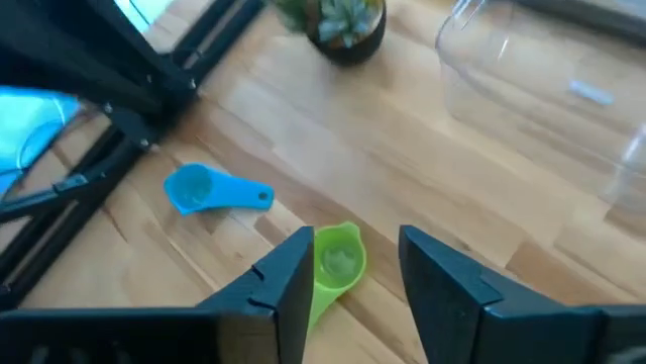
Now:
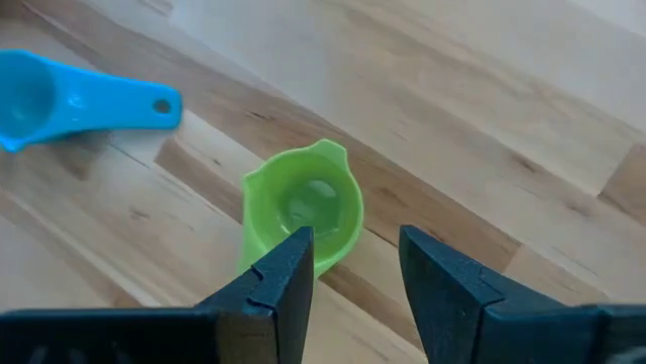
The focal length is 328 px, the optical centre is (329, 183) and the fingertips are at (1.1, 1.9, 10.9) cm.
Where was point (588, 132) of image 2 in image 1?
[499, 230]
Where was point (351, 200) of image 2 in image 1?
[360, 256]
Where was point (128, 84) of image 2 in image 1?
[248, 183]
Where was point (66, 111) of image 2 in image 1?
[214, 195]
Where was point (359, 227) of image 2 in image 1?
[363, 270]
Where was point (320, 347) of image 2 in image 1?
[331, 354]
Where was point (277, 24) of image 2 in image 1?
[330, 157]
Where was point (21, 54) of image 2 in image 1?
[197, 164]
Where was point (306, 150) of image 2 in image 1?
[337, 227]
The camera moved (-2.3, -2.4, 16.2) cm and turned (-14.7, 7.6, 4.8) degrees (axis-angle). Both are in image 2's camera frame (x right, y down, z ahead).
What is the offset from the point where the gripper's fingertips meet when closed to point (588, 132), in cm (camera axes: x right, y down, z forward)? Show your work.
Same point in image 1: (499, 230)
Lens distortion: small
With the camera's turn undone = (499, 230) rotated by (14.7, -7.6, -4.8) degrees = (447, 133)
Disparity in x = 447 - 588 = -141 px
Pixels from centre = 447 - 329 = 118 px
Depth = (focal length · move right - pixels from centre · move ahead) / disparity = (328 · (-2.3) - 118 · 16.2) / (-141) = (-754.4 - 1911.6) / (-141) = -2666 / (-141) = 18.9 cm
Right of the camera ≈ 15.2 cm
Down from the camera ≈ -2.9 cm
From the fingertips = (right, down, depth) - fingertips = (15.2, -2.9, 18.9) - (1.1, 1.9, 10.9) = (14.1, -4.8, 8.0) cm
Between the fingers? no
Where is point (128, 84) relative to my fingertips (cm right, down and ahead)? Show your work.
Same point in image 1: (248, 183)
Lens distortion: small
With the camera's turn undone = (248, 183) rotated by (14.7, -7.6, -4.8) degrees = (193, 104)
Disparity in x = 193 - 128 = 65 px
Pixels from centre = 193 - 329 = -136 px
Depth = (focal length · move right - pixels from centre · move ahead) / disparity = (328 · (-2.3) - (-136) · 16.2) / 65 = (-754.4 - (-2203.2)) / 65 = 1448.8 / 65 = 22.3 cm
Right of the camera ≈ -13.8 cm
Down from the camera ≈ -6.8 cm
From the fingertips = (right, down, depth) - fingertips = (-13.8, -6.8, 22.3) - (1.1, 1.9, 10.9) = (-14.9, -8.7, 11.4) cm
Between the fingers? no
